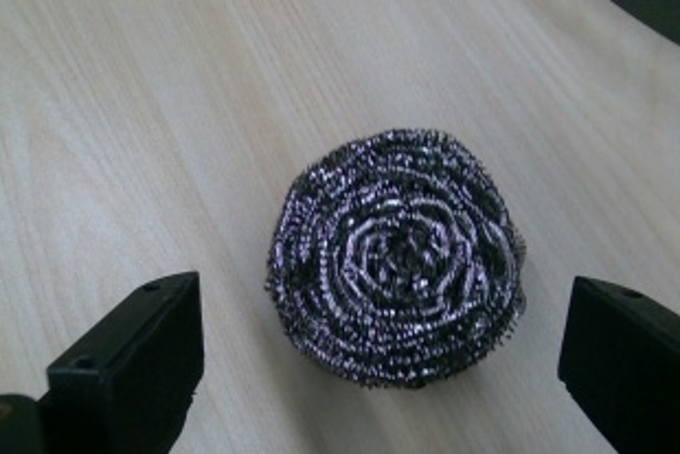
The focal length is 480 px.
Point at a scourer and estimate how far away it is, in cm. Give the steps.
Location: (398, 273)
Opposite edges: (347, 143), (438, 378)
Apparent size = sqrt((438 - 347)^2 + (378 - 143)^2) = 252 px
True size ≈ 5.4 cm
Distance = focal length * true size / apparent size = 480 * 5.4 / 252 = 10.3 cm
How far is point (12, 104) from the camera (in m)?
0.15
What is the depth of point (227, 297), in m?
0.14
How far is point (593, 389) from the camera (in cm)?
8.7
